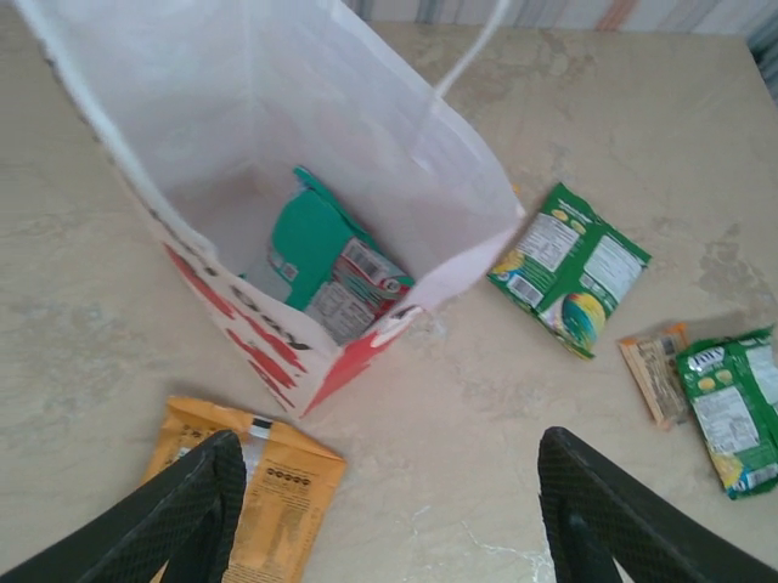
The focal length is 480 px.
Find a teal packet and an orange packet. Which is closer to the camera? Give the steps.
Teal packet: at (571, 270), depth ≈ 49.1 cm
Orange packet: at (293, 473), depth ≈ 39.3 cm
Comparison: 39.3 < 49.1
Closer to the camera: orange packet
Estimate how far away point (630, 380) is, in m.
0.496
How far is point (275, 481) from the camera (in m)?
0.386
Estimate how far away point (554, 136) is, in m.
0.583
